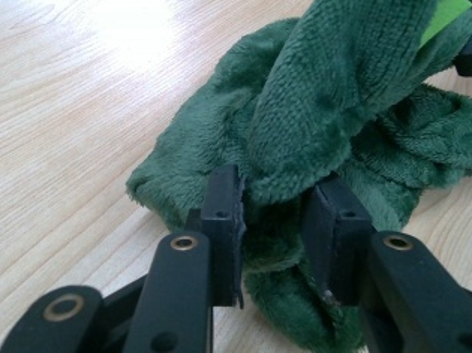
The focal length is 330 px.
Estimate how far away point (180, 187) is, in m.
0.096
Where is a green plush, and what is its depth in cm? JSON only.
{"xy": [315, 105], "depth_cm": 8.5}
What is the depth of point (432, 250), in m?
0.153
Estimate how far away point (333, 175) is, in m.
0.092
